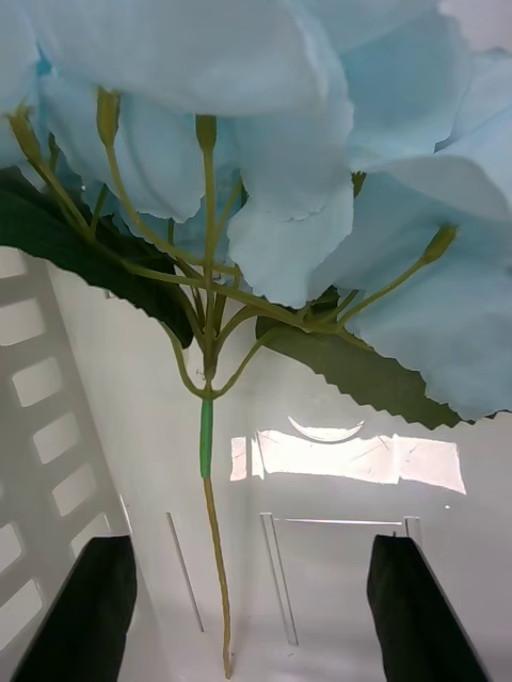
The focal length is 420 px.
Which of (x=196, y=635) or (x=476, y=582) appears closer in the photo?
(x=476, y=582)

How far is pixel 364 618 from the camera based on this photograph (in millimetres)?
182

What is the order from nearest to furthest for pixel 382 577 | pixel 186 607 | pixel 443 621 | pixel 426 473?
pixel 443 621
pixel 382 577
pixel 426 473
pixel 186 607

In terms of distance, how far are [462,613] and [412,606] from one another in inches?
4.05

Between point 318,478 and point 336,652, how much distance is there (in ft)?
0.303

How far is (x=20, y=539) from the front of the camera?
0.156 m

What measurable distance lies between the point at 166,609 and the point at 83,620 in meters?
0.155

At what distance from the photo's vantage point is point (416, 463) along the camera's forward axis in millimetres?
156

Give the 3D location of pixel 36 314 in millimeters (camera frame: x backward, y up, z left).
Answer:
(-170, 11, 89)

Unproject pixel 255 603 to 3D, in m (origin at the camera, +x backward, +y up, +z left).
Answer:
(-0.199, -0.126, -0.001)

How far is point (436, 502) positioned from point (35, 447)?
157 mm

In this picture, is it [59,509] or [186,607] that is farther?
[186,607]

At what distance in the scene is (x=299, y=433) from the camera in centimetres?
16.7

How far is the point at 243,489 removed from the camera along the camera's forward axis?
18.2 centimetres

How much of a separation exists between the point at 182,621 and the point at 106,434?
0.110 meters

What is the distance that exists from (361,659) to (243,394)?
0.136m

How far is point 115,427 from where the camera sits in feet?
0.626

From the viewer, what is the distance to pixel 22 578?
155 millimetres

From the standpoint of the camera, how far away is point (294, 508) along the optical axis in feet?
0.582

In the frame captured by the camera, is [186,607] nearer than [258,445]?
No

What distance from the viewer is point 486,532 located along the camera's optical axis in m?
0.155

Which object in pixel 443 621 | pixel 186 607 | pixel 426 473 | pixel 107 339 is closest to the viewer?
pixel 443 621

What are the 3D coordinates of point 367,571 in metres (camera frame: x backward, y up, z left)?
(-0.176, -0.098, -0.048)
